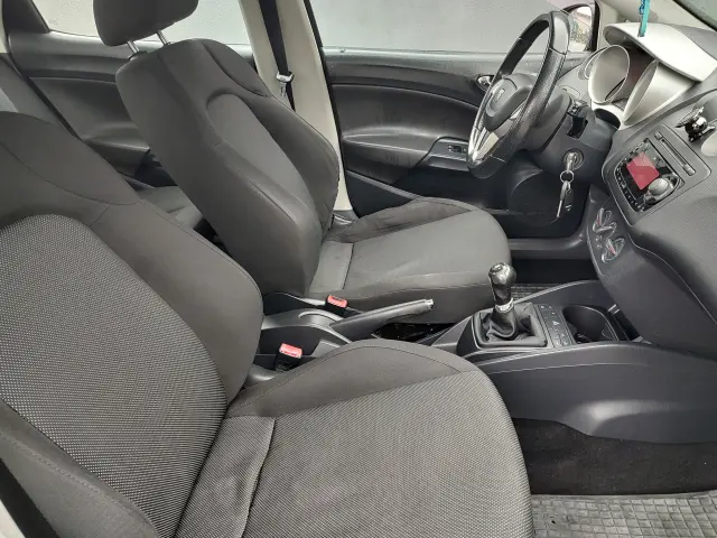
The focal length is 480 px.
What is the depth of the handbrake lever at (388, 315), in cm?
88.4
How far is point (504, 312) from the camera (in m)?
0.800
